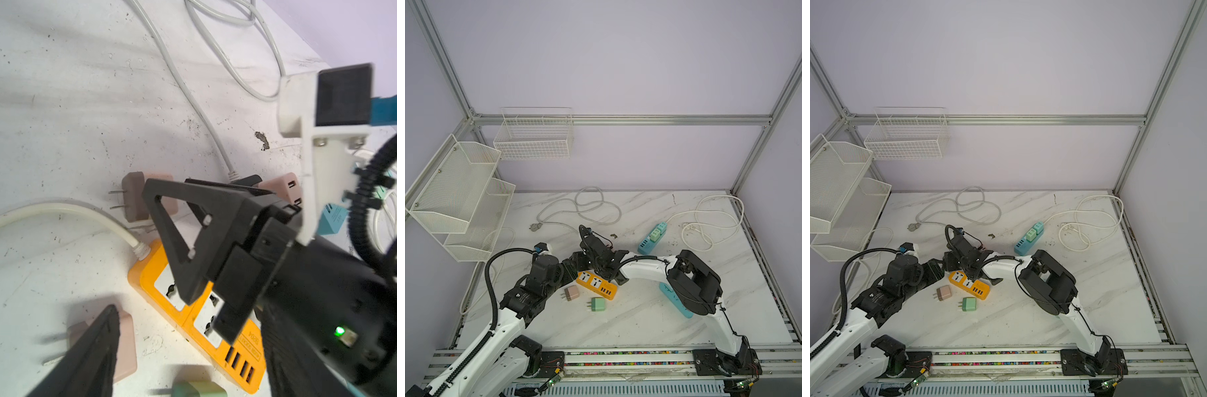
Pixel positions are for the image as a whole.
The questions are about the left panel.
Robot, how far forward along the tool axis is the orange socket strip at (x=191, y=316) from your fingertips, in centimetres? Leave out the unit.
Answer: 7.3
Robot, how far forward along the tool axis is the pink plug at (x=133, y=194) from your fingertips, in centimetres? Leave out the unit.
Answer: 11.9
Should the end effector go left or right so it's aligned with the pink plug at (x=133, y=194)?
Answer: left
